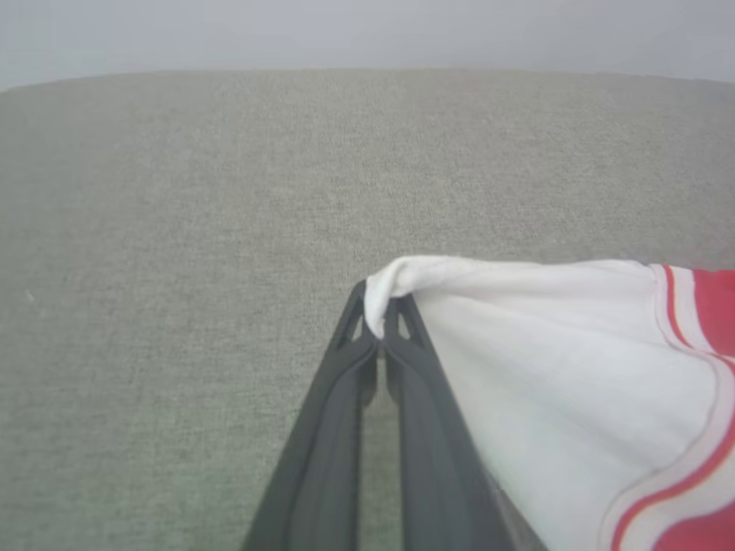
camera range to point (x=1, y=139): 10.3 in.
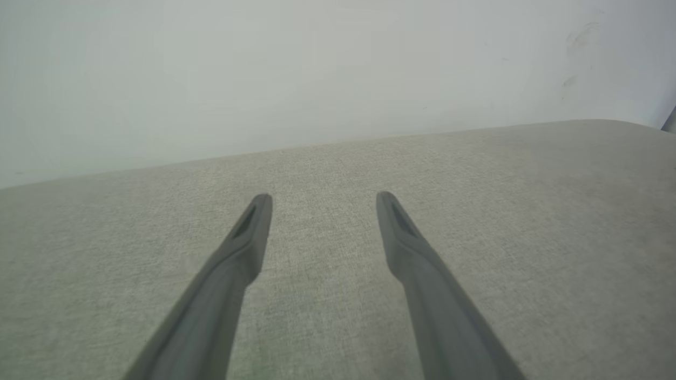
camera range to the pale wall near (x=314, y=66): 17.5 in.
